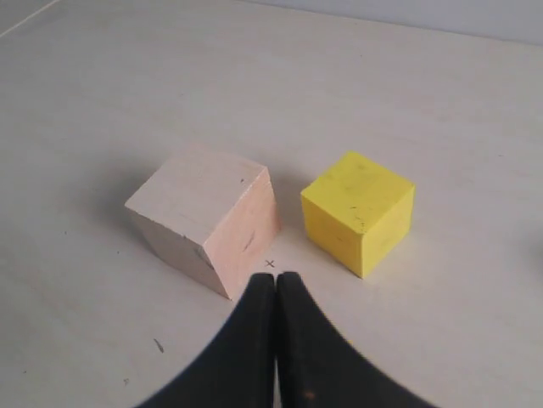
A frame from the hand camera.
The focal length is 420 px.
In the gripper's forward direction, the gap from the tips to the yellow cube at (358,208) measures 17.6 cm.
In the gripper's forward direction, the gap from the tips to the large pale cube at (204,217) measures 16.7 cm.
The large pale cube at (204,217) lies to the gripper's left.
